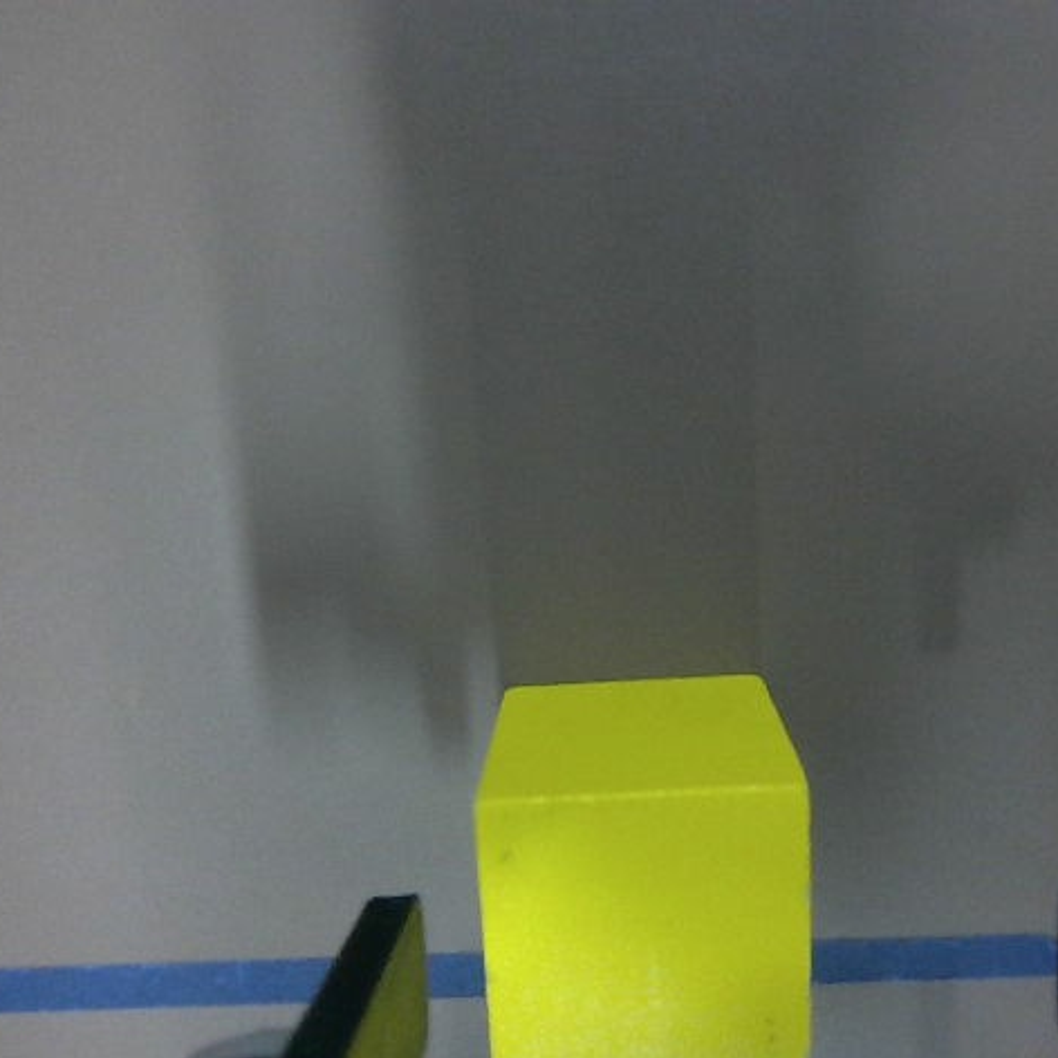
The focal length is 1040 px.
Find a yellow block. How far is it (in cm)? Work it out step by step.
Pixel: (639, 812)
Edge pixels: (481, 881), (809, 875)
Size in the image = sqrt((809 - 481)^2 + (881 - 875)^2) = 328 px
True size: about 4.9 cm
Depth = focal length * true size / size in the image = 1040 * 4.9 / 328 = 15.5 cm
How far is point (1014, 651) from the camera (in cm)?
20.2
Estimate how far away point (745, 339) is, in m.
0.19
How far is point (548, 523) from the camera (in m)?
0.19
